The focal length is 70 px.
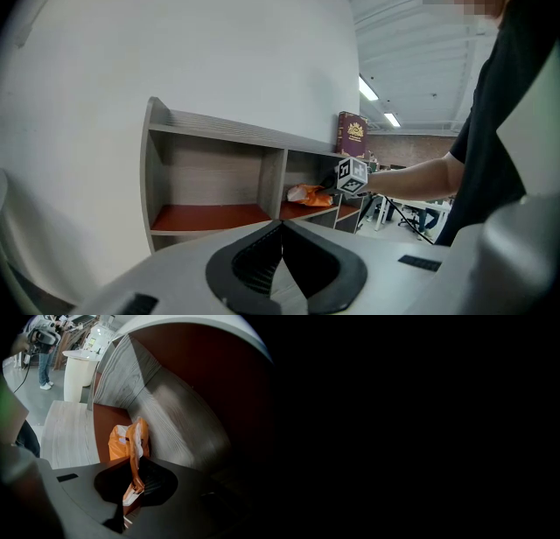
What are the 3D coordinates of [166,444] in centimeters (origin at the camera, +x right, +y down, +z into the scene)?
(7.1, 5.0, 15.8)

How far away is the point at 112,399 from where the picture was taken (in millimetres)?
204

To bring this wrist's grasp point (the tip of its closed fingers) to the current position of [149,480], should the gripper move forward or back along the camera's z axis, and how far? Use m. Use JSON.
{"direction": "back", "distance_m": 0.026}

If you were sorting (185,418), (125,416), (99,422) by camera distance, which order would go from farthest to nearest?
(125,416) > (99,422) > (185,418)

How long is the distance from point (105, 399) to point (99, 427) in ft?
0.312

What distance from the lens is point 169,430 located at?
155mm

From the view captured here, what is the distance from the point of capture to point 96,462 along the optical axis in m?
0.349

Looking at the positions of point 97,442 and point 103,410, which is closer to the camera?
point 97,442

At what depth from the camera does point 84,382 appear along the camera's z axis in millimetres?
947

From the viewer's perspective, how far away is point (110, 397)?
198 millimetres

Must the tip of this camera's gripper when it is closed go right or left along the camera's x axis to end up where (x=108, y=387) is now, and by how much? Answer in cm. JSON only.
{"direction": "left", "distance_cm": 7.7}

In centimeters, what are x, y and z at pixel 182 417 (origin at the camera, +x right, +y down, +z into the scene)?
(9.9, -1.6, 13.3)

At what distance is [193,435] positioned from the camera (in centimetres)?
11.5

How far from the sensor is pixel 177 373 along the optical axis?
0.125 m

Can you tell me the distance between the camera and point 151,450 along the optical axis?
7.33 inches

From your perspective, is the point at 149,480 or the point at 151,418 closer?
the point at 149,480

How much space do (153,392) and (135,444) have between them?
0.164 metres

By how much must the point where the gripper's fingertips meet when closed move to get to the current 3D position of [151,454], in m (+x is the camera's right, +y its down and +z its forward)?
(0.047, 0.034, 0.079)

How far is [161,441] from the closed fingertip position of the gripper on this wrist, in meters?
0.092

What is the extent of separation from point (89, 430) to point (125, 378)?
1.515 feet

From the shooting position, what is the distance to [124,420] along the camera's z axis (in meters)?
0.227

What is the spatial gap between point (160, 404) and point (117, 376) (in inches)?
5.51

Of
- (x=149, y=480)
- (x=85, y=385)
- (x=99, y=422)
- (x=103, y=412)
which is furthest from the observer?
(x=85, y=385)

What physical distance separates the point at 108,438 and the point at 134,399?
0.170 metres

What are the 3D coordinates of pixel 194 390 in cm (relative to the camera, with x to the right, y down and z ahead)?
(12.5, -7.8, 11.0)

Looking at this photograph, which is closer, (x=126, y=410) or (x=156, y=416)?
(x=156, y=416)

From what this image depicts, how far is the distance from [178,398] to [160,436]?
107 millimetres
